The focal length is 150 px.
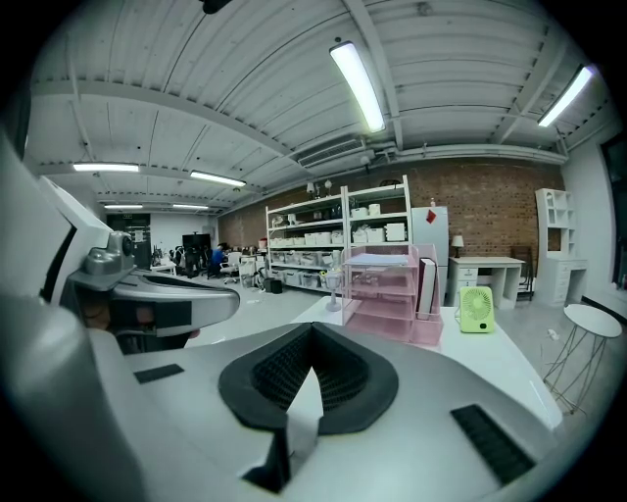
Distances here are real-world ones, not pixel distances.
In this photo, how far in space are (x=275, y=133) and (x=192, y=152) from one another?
1629mm

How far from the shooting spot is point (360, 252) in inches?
25.02

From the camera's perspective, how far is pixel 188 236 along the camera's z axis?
488.3cm

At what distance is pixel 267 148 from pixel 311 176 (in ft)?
4.779

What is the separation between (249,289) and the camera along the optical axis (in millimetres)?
3463

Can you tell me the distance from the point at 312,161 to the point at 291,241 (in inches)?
66.03

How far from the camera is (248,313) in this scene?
2.297 metres

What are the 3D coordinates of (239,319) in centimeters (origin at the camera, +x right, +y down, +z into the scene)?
(-116.1, 107.6, 210.4)

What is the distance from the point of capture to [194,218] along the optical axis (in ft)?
16.576

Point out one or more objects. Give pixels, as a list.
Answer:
- organizer (382, 294)

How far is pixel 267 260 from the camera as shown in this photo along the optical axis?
3.752 meters

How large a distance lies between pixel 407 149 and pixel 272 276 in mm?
3970

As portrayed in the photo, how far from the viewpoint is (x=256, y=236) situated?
4801 mm

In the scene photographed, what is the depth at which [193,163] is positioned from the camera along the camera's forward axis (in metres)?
2.332

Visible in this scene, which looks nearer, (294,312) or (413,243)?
(413,243)

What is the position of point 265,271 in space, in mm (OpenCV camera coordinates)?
(-1198, 501, 3709)

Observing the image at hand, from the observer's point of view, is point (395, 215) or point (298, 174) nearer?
point (395, 215)

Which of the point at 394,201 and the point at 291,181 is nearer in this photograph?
the point at 394,201
